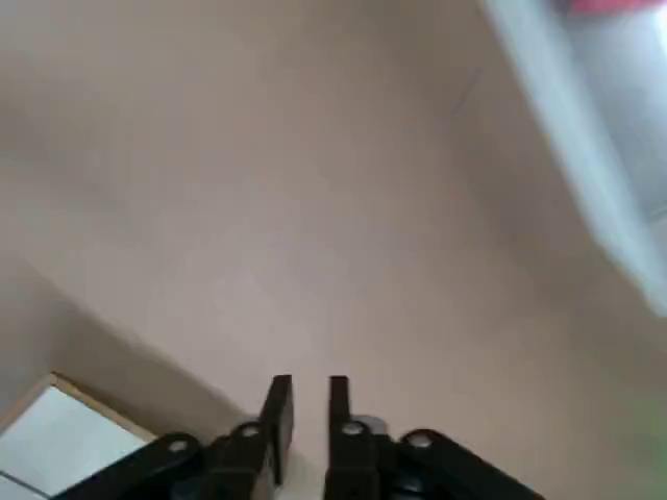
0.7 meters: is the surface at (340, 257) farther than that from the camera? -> No
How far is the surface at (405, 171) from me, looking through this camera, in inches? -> Roughly 13.9 inches
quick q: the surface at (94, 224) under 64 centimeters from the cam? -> Yes
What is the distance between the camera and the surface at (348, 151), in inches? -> Roughly 13.7 inches
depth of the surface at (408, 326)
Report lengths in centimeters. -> Roughly 42.2 centimeters
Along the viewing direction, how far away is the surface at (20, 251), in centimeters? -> Roughly 41.8 centimeters
